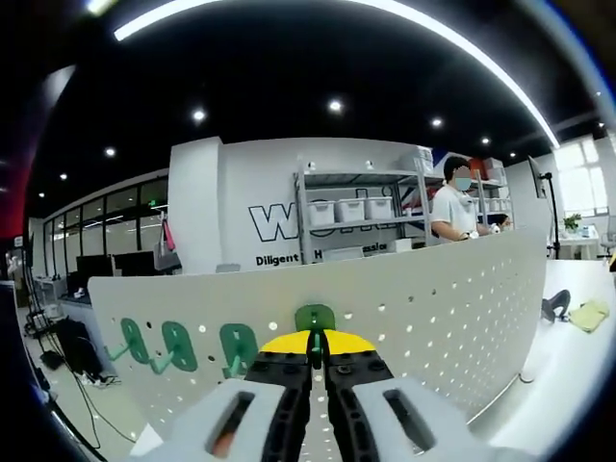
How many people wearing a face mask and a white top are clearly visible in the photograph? One person.
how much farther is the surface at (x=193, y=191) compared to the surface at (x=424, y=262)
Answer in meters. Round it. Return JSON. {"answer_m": 2.0}
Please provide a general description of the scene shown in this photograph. The photograph shows an indoor workspace with a dark ceiling, bright lights and white walls, seen through a wide-angle lens. A pale perforated board with green hooks stands in front of a gripper in the foreground. Behind the board are metal shelves holding containers, and a person wearing a face mask stands to the right.
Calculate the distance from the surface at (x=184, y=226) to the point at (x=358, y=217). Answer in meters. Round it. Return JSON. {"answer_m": 2.0}
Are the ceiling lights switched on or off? They are switched on.
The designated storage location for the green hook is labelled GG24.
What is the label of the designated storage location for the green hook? GG24.
